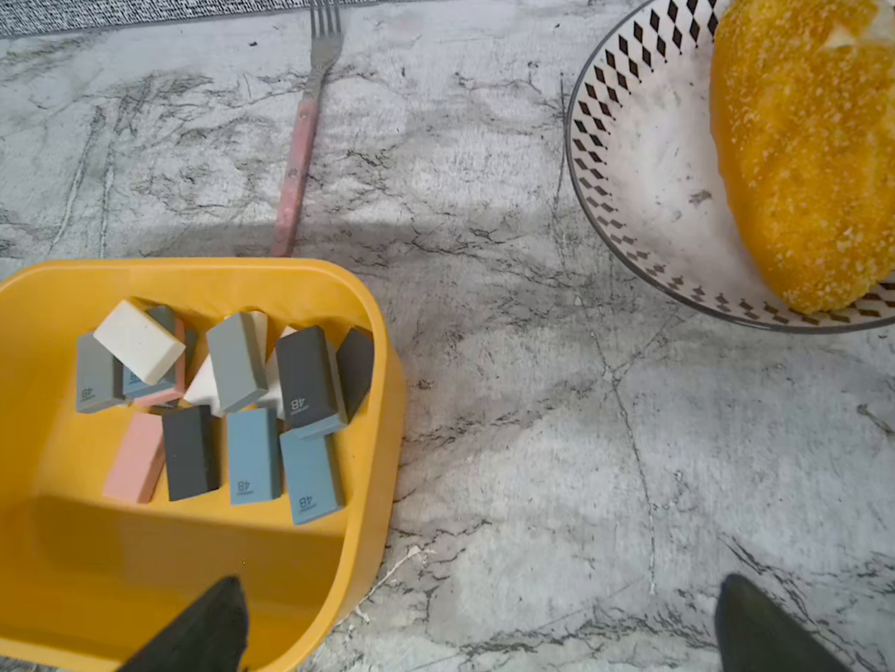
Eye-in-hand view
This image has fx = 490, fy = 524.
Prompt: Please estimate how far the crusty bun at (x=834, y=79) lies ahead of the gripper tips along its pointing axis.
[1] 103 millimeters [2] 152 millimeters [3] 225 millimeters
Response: [2] 152 millimeters

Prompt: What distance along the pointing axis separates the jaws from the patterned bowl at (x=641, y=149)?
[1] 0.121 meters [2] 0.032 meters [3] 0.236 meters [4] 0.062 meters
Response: [3] 0.236 meters

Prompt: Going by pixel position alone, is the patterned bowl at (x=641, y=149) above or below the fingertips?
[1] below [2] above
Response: [2] above

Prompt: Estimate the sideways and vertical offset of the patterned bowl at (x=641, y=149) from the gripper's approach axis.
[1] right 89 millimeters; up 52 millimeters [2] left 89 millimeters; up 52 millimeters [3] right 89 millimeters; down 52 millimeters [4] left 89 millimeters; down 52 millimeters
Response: [1] right 89 millimeters; up 52 millimeters

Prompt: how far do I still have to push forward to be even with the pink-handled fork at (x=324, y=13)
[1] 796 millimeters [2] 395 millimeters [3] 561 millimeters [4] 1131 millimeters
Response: [2] 395 millimeters

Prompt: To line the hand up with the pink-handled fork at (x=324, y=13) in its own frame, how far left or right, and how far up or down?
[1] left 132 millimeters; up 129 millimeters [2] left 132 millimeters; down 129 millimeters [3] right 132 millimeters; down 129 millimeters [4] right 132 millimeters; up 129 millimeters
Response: [1] left 132 millimeters; up 129 millimeters

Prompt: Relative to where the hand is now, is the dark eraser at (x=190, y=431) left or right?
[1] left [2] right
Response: [1] left

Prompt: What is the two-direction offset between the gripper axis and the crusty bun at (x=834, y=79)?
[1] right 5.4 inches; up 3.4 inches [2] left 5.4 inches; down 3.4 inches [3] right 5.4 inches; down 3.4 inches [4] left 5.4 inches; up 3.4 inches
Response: [1] right 5.4 inches; up 3.4 inches

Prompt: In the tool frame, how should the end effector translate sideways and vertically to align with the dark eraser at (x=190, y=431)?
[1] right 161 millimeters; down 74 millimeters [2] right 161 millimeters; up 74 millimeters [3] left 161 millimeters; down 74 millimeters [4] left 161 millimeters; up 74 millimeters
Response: [3] left 161 millimeters; down 74 millimeters

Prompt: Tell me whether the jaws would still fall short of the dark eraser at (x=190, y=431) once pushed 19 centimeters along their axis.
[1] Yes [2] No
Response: [2] No

